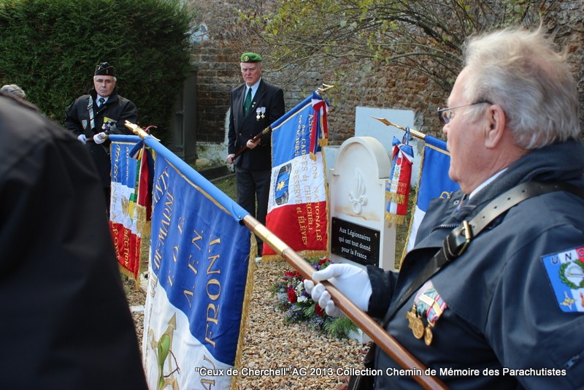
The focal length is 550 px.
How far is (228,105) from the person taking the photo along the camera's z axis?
12375mm

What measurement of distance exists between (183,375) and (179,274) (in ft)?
1.41

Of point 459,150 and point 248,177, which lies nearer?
point 459,150

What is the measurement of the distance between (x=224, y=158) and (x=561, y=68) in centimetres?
1136

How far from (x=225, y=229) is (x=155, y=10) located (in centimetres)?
998

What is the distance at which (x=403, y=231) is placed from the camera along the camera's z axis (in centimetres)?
739

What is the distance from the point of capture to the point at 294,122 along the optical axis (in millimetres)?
5680

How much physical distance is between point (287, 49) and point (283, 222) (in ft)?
7.93

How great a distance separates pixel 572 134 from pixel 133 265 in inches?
174

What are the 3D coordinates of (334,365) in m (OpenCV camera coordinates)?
(0.30, 1.20, 3.88)

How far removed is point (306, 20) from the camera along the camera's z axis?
6.67 metres

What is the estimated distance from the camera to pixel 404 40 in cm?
779

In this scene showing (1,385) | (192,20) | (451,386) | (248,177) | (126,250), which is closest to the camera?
(1,385)

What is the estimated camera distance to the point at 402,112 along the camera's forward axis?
977cm

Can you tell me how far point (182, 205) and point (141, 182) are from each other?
1.94 metres

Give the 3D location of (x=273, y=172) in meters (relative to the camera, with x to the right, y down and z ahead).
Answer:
(-0.20, -0.24, 5.91)

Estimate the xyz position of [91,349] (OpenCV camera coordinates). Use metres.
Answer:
(-0.29, 0.23, 0.81)

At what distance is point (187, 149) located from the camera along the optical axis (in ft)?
41.4

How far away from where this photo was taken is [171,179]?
8.98 feet

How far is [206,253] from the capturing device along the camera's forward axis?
88.7 inches

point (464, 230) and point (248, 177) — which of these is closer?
point (464, 230)

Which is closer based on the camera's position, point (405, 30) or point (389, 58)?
point (389, 58)

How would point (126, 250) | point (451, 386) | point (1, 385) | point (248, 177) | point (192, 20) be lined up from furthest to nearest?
point (192, 20)
point (248, 177)
point (126, 250)
point (451, 386)
point (1, 385)
